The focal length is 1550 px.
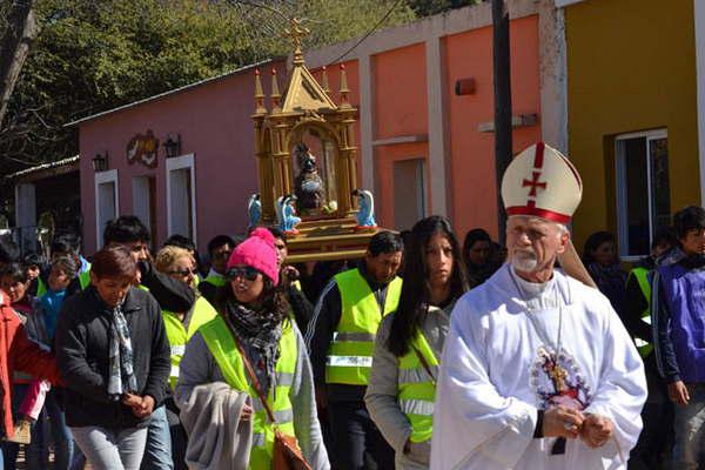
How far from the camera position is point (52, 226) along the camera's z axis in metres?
28.3

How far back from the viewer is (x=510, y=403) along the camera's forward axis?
5.29 metres

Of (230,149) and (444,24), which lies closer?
(444,24)

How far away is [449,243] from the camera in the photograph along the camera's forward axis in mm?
7078

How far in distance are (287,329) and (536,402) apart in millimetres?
2082

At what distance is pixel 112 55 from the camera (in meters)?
31.7

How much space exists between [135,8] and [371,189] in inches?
243

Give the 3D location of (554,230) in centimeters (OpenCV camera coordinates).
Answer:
(72, -1, 554)

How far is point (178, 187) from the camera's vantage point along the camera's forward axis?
81.5ft

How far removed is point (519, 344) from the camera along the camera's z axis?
17.8 feet

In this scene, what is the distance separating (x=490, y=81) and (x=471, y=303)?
465 inches

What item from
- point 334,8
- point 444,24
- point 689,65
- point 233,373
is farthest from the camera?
point 334,8

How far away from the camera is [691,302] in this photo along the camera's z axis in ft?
32.4

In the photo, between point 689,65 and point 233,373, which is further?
point 689,65

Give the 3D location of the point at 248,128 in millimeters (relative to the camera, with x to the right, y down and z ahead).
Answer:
(-1482, -1515, 22078)

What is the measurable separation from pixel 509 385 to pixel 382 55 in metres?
14.1

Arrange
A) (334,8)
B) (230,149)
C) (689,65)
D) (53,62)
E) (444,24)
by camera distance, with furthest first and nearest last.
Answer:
(334,8) → (53,62) → (230,149) → (444,24) → (689,65)

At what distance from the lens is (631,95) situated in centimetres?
1509

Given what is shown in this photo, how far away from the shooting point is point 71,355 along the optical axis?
8055 mm

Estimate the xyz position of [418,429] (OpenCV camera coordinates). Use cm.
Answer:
(30, 87, 695)

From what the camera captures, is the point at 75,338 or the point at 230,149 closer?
the point at 75,338

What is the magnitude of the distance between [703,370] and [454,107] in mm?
8451

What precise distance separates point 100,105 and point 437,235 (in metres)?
26.2
